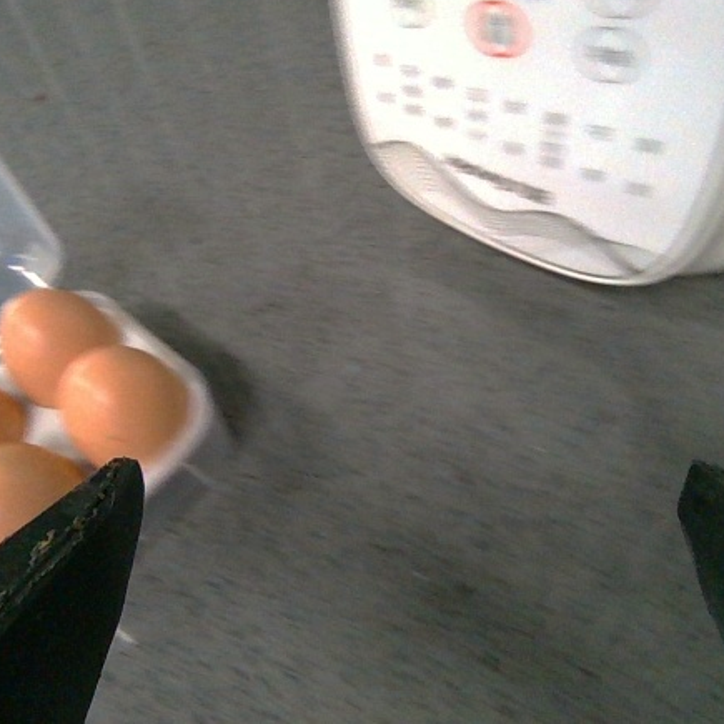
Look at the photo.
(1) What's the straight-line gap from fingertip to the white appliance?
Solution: around 14.4 centimeters
